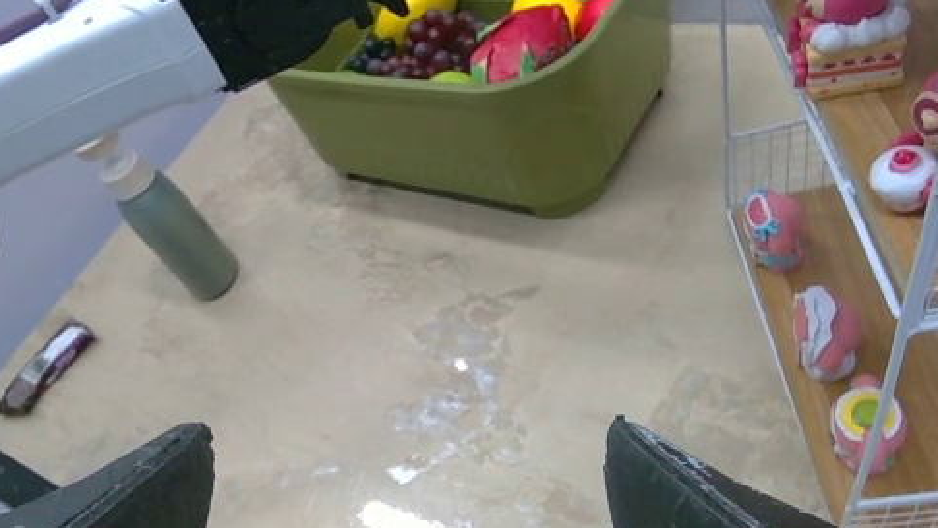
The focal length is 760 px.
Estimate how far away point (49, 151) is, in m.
0.369
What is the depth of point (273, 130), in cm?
95.6
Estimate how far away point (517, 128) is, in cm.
59.9
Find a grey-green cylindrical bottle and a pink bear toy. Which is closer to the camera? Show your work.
Grey-green cylindrical bottle: pixel (157, 209), depth ≈ 72.3 cm
Pink bear toy: pixel (828, 325), depth ≈ 46.6 cm
Compare the depths: 46.6 < 72.3
Answer: pink bear toy
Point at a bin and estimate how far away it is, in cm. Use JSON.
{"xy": [536, 142], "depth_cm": 61.1}
